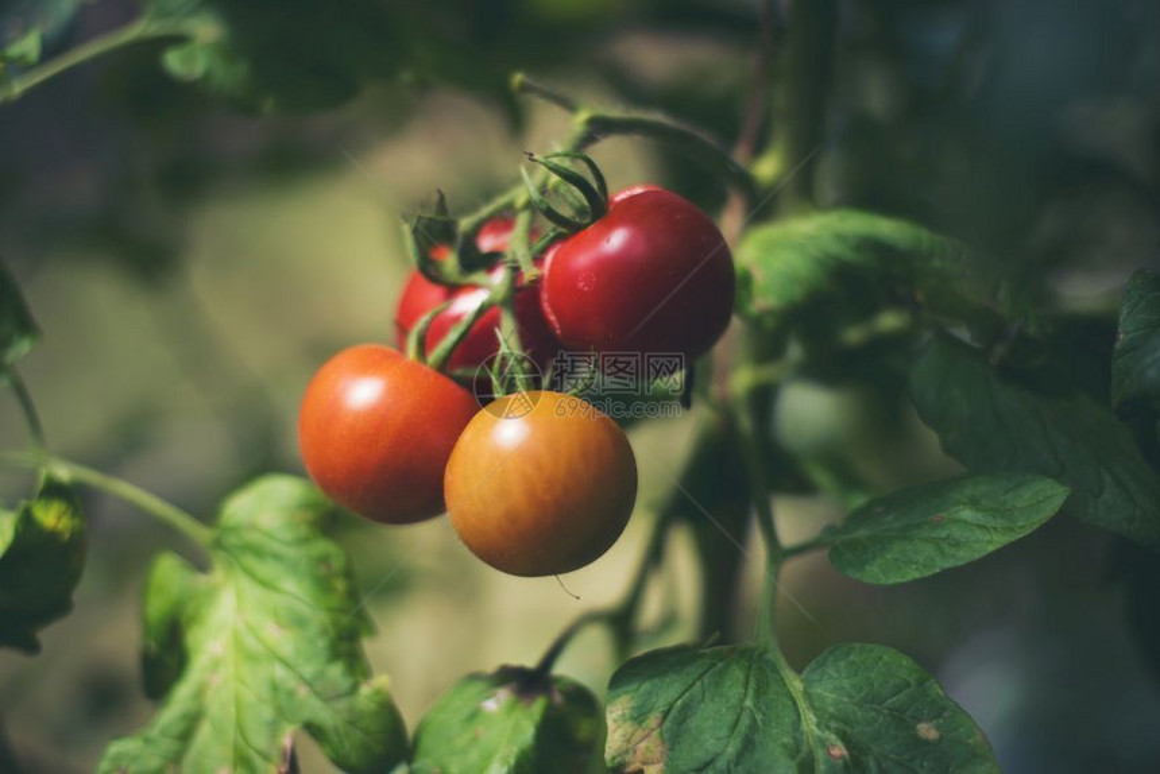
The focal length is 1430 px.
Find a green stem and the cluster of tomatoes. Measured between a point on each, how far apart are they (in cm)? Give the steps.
Green stem: at (765, 530), depth ≈ 31.7 cm
Cluster of tomatoes: at (530, 437), depth ≈ 26.5 cm
Difference in the image plane ≈ 5.5 cm
Depth difference = 31.7 − 26.5 = 5.2 cm
Distance = √(difference in the image plane² + depth difference²) = √(5.5² + 5.2²) = 7.6 cm
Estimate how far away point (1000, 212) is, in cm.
32.5
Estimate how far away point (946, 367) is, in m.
0.312
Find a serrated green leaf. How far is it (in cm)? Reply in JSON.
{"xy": [853, 273], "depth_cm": 31.7}
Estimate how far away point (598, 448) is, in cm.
26.8
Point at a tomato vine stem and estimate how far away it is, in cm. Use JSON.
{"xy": [27, 407], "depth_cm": 33.9}
